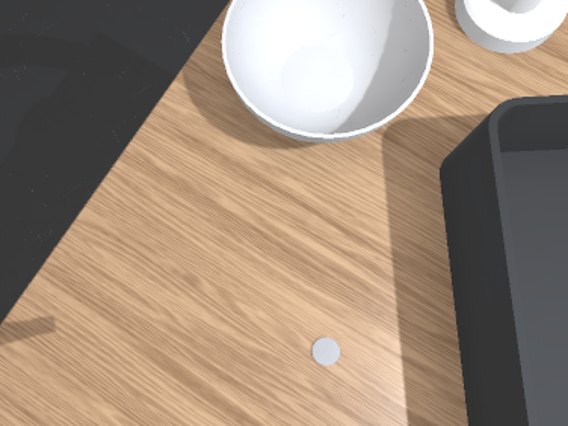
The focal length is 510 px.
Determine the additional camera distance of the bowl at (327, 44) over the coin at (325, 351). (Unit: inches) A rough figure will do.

3 in.

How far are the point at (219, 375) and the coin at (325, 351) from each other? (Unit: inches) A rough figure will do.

3 in.

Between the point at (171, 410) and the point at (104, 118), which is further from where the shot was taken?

The point at (104, 118).

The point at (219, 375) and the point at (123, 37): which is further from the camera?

The point at (123, 37).

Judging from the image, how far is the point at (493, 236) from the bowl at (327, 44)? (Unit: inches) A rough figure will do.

9 in.

